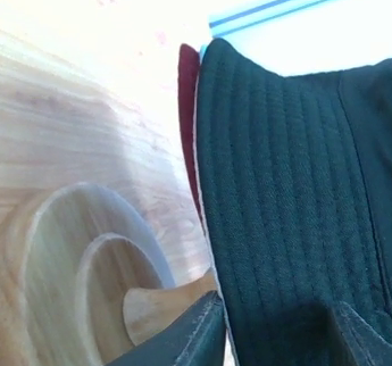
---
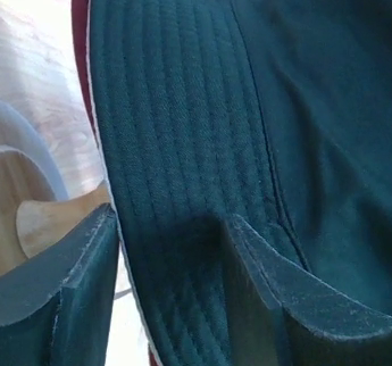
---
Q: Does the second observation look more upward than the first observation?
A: no
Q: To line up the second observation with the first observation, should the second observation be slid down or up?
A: down
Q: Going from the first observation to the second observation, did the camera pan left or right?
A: right
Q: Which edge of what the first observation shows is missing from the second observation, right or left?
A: left
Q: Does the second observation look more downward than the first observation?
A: yes
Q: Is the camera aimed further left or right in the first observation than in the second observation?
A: left
